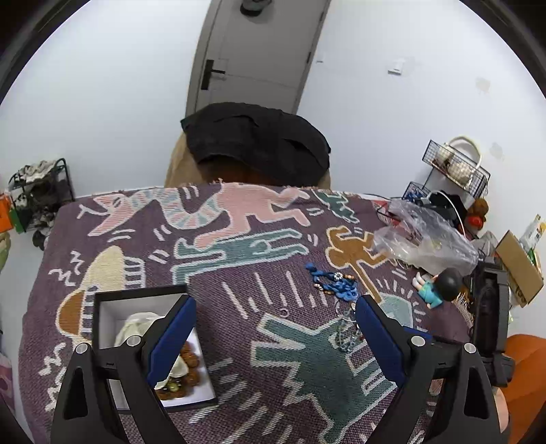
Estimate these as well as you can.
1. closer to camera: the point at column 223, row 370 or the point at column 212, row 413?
The point at column 212, row 413
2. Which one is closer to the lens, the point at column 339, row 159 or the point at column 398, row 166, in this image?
The point at column 398, row 166
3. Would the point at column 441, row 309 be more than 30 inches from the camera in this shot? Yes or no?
No
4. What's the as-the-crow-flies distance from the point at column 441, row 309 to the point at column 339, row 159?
Approx. 44 inches
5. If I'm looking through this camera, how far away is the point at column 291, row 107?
Approx. 59 inches
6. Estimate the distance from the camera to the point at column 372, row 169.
Approx. 40 inches
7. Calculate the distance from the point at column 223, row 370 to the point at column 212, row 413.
Approx. 2 inches
